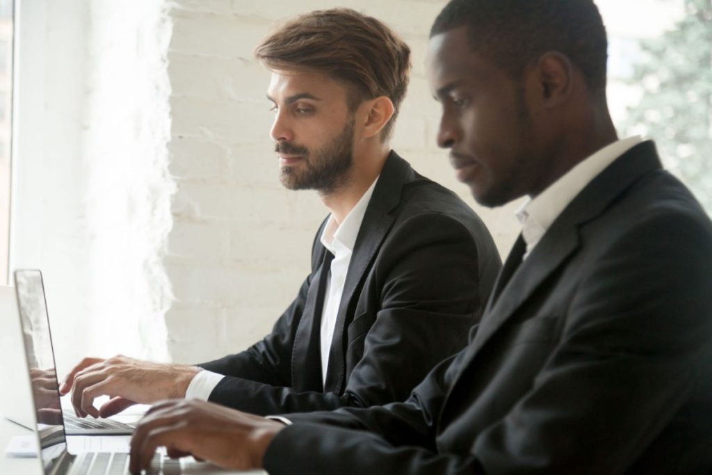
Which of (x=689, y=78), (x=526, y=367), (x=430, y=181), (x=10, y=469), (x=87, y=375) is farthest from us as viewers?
(x=689, y=78)

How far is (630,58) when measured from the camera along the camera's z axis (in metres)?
2.45

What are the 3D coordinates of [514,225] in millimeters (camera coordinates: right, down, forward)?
(391, -29, 2189)

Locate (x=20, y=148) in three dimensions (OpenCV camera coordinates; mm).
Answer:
(-855, -227, 2260)

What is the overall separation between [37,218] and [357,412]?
1431mm

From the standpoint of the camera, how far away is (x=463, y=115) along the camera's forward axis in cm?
98

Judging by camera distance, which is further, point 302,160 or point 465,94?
point 302,160

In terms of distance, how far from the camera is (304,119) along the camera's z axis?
1.70m

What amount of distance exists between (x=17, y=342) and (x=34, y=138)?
1.12 metres

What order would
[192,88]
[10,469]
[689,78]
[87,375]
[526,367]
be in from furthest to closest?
[689,78] > [192,88] > [87,375] > [10,469] > [526,367]

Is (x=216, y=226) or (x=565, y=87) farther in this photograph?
(x=216, y=226)

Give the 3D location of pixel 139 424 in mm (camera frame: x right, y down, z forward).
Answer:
(-225, 194, 921)

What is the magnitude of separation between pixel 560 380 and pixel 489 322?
0.15 metres

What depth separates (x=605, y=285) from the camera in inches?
30.7

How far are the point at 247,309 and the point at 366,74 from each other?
0.62 meters

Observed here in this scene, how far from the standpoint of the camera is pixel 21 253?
2.24 metres

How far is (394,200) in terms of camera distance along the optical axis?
1539mm

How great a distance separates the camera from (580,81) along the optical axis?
948 millimetres

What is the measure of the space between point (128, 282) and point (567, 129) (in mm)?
1399

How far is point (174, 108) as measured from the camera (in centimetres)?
195

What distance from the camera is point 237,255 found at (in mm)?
1983

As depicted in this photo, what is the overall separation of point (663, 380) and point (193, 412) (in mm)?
458
